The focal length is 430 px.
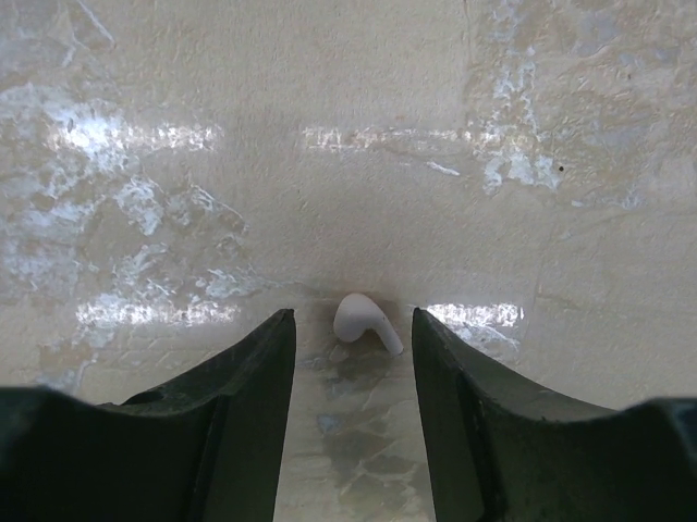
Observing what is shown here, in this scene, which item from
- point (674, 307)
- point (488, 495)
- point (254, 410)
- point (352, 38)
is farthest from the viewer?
point (674, 307)

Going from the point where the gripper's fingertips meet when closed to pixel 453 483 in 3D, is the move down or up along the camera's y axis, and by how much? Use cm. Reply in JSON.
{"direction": "down", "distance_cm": 2.6}

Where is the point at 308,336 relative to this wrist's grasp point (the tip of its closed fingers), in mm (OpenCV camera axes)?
(-18, 10, 21)

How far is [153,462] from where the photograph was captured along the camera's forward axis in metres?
0.052

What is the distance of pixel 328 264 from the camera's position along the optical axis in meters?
0.166

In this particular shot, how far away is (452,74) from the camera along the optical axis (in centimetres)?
15.5

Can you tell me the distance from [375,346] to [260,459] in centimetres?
8.3

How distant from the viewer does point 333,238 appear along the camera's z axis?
16.4 centimetres

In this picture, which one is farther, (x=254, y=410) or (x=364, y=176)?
(x=364, y=176)

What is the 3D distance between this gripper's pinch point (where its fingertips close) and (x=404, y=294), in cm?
2.9

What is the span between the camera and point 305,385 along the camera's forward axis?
0.174 meters

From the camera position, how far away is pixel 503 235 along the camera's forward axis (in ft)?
0.543

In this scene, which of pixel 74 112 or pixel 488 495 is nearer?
pixel 488 495

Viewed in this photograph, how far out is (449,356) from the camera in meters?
0.098

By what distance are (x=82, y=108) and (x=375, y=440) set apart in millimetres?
171

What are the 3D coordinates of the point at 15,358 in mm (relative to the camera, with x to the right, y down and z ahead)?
(-136, 36, 169)

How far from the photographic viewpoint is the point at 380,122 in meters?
0.157

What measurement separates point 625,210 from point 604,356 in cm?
6.0

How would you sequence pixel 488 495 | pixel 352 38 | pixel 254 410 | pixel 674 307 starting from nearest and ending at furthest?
pixel 488 495 < pixel 254 410 < pixel 352 38 < pixel 674 307

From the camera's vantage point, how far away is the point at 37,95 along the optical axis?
152mm

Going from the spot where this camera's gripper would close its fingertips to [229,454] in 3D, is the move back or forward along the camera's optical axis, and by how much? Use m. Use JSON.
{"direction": "back", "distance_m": 0.077}

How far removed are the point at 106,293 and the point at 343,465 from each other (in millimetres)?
119

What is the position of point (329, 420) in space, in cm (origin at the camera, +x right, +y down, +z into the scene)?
(-1.1, 6.3, 17.7)

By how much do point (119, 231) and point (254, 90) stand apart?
0.241 ft

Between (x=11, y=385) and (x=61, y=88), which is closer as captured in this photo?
(x=61, y=88)

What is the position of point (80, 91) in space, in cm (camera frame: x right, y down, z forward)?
(-10.0, -6.3, 15.2)
